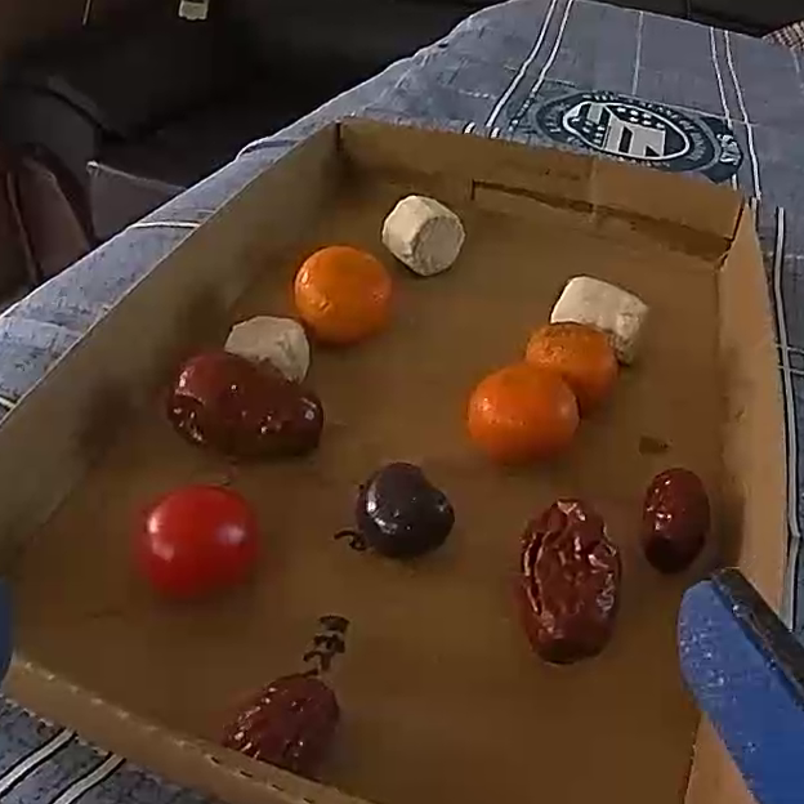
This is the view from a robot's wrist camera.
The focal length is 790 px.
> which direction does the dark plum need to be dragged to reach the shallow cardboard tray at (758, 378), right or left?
right
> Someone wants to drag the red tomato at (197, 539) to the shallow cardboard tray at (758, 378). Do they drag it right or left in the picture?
right
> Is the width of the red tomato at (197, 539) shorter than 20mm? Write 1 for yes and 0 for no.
0
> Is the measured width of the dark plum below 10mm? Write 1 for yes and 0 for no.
0
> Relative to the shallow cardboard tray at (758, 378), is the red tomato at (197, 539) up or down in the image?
down
